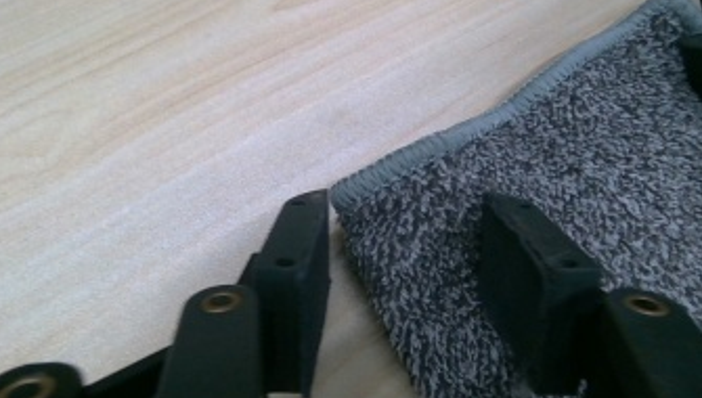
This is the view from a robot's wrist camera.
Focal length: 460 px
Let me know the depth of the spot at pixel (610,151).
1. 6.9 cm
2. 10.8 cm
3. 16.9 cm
2
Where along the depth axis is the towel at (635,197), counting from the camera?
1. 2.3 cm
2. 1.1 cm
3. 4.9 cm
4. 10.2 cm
4
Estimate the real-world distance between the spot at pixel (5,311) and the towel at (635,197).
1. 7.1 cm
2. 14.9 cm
2
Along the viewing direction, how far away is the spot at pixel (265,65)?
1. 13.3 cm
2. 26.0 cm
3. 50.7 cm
1
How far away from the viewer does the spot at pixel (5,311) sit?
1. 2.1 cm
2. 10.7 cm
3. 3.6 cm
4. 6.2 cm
2
